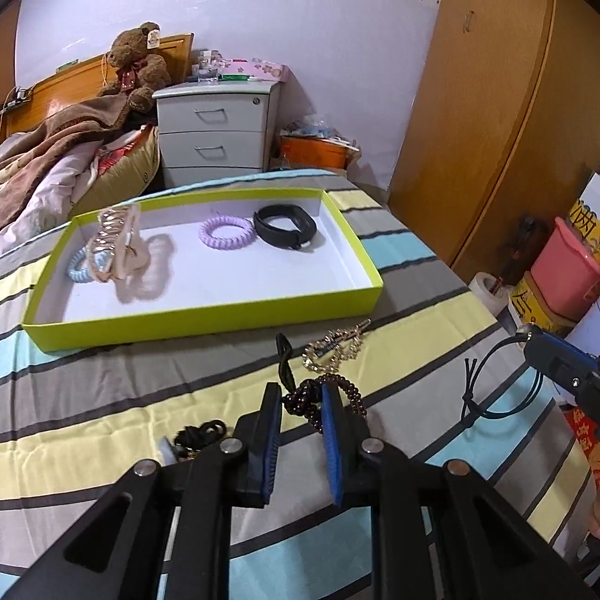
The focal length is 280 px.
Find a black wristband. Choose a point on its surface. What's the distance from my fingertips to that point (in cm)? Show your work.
Where the fingertips would meet: at (299, 391), depth ≈ 13.1 cm
Black wristband: at (282, 238), depth ≈ 25.1 cm
Forward = object depth − fingertip depth = 25.1 − 13.1 = 12.0 cm
Right of the fingertips ≈ -1.6 cm
Down from the fingertips ≈ -10.7 cm
Distance = √(forward² + right² + down²) = √(12.0² + (-1.6)² + (-10.7)²) = 16.2 cm
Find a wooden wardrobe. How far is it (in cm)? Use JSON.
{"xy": [487, 128], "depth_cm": 49.0}
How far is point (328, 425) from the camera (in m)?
0.090
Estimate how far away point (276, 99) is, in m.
0.897
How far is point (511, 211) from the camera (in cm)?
56.2
